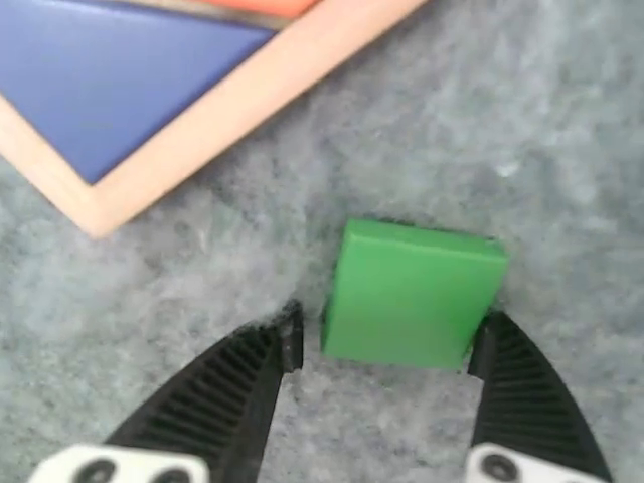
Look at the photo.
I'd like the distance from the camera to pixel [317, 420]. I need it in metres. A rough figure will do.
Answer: 0.14 m
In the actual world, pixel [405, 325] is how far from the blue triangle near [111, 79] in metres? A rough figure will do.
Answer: 0.08 m
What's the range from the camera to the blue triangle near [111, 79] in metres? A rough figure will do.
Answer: 0.08 m
